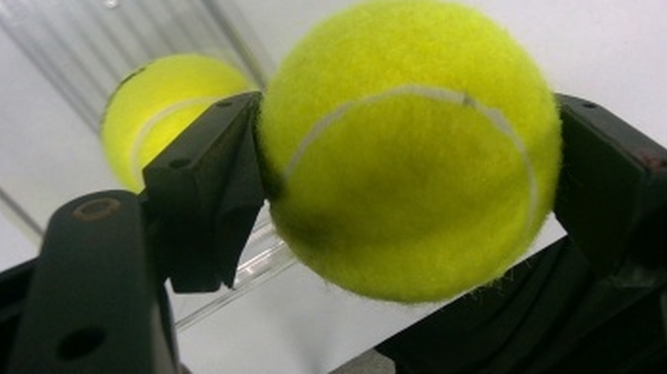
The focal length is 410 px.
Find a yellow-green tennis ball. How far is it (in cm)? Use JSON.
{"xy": [409, 126], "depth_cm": 7.8}
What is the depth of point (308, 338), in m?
0.259
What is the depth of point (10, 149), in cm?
19.7
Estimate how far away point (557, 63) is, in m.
0.240
